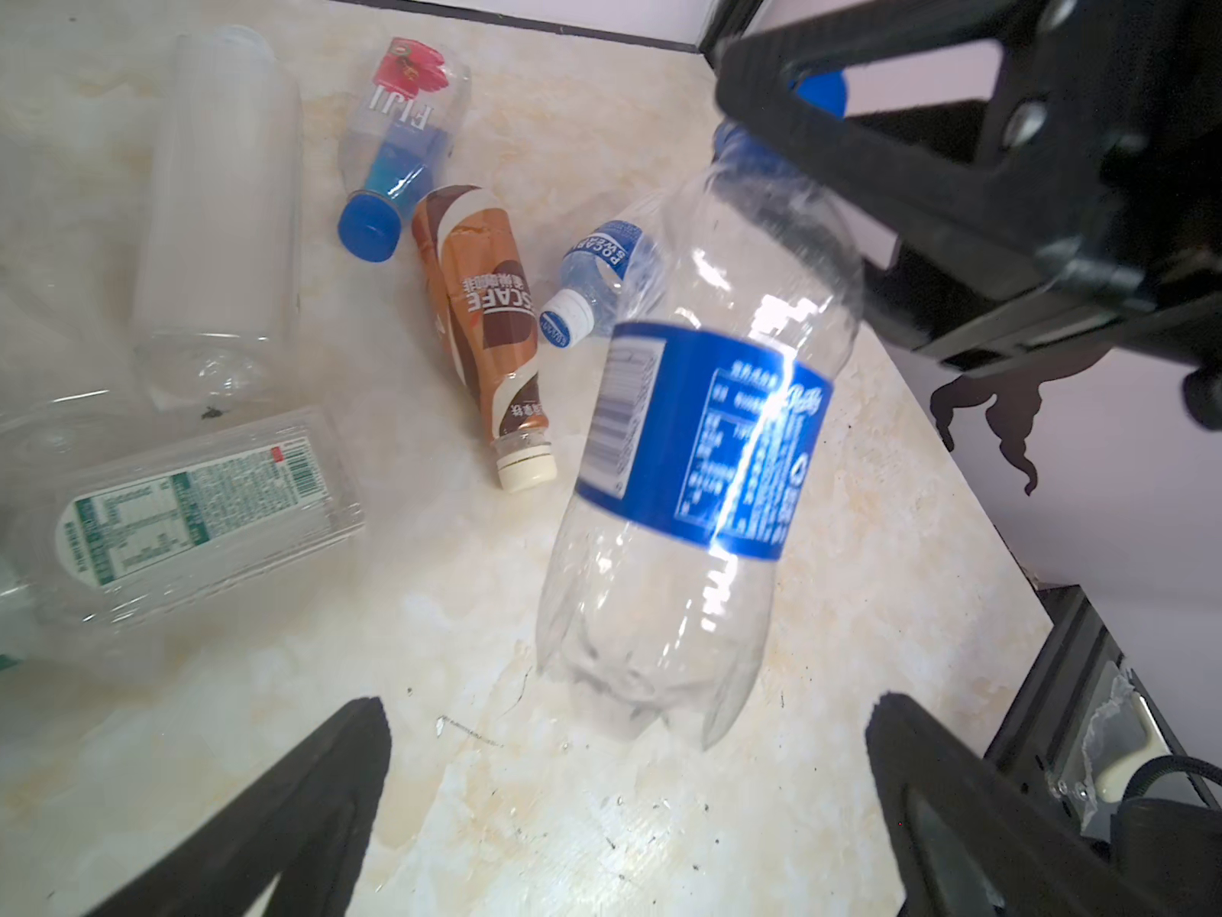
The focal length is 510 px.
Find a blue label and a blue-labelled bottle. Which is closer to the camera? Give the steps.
Blue label: at (710, 409), depth ≈ 10.6 cm
Blue-labelled bottle: at (405, 122), depth ≈ 30.4 cm
Comparison: 10.6 < 30.4
Closer: blue label
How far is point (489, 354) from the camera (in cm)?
28.0
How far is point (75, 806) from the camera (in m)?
0.186
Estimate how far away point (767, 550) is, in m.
0.113
